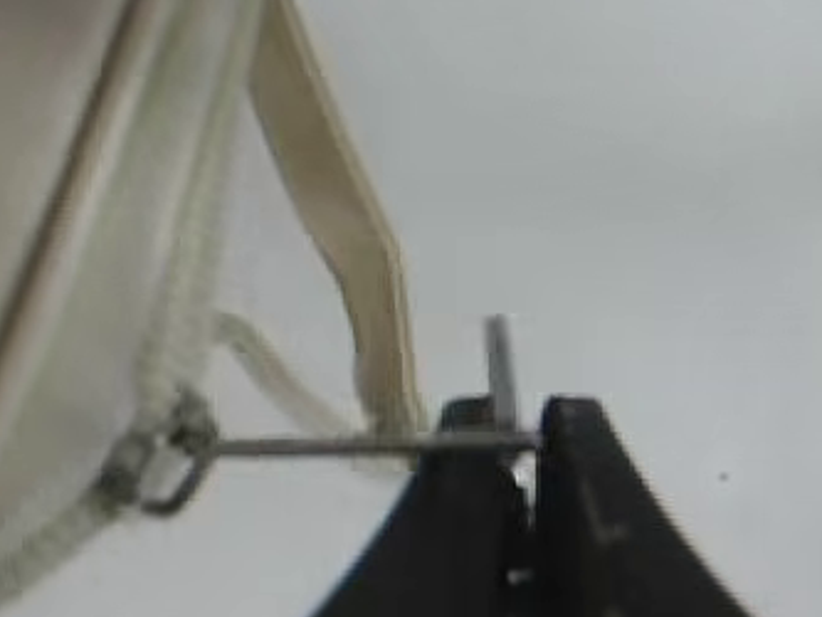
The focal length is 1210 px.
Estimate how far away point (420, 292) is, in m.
0.26
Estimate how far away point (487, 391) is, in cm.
25.7
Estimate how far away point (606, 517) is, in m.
0.09
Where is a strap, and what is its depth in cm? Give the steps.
Pixel: (317, 164)
Opposite edges: (298, 216), (370, 190)
Apparent size = sqrt((370 - 298)**2 + (216 - 190)**2) = 77 px
Real size ~ 1.6 cm
Depth = focal length * real size / apparent size = 1210 * 1.6 / 77 = 25.1 cm
